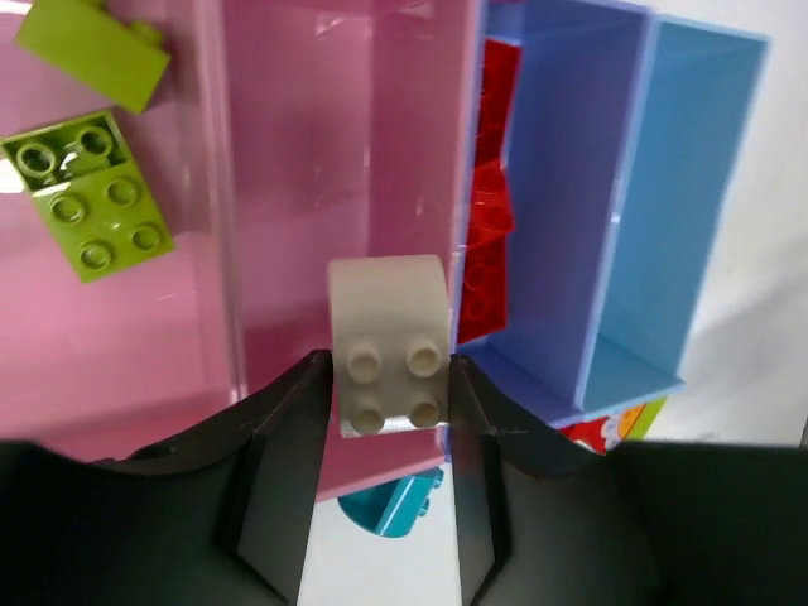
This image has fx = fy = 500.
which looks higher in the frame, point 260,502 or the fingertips the fingertips
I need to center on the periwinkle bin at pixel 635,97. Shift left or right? right
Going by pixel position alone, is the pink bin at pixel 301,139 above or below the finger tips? above
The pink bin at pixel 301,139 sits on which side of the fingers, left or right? left
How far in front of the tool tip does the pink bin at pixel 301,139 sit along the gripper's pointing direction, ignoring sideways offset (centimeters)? 9.7
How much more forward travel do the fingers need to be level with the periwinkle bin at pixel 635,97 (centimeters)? 9.5
